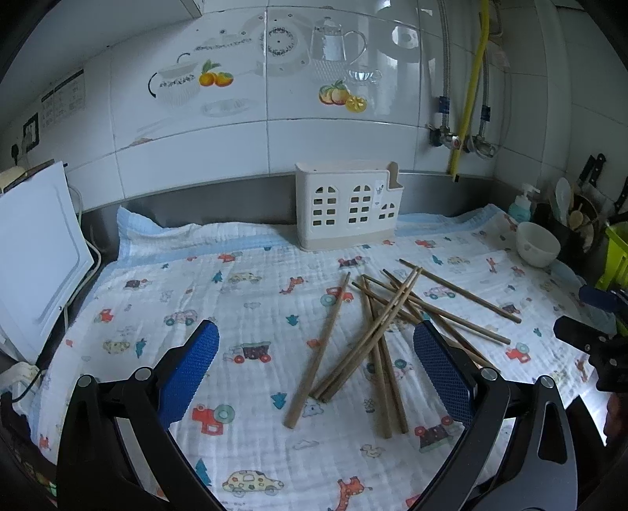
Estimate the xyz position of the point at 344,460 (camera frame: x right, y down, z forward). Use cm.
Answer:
(2.4, 17.6, 14.9)

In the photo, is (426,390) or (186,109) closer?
(426,390)

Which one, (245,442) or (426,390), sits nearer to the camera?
(245,442)

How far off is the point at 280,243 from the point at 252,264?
76 mm

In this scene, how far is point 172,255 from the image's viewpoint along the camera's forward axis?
405mm

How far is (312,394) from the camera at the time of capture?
209 millimetres

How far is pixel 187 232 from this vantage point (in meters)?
0.420

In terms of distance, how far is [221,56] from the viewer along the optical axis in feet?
0.989

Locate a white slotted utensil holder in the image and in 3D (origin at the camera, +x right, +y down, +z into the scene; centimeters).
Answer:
(347, 206), at (5.2, -7.8, 39.0)

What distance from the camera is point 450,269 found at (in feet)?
1.237

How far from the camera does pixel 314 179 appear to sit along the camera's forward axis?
349 mm

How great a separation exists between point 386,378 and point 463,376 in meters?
0.182

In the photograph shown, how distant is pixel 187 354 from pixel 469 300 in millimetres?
370

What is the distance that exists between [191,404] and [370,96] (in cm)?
56.8

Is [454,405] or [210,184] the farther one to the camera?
[210,184]

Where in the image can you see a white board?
(31,267)

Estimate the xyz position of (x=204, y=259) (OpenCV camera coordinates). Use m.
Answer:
(-0.199, 0.010, 0.398)

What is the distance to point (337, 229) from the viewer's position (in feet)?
1.348

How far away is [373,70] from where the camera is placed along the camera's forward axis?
373 mm
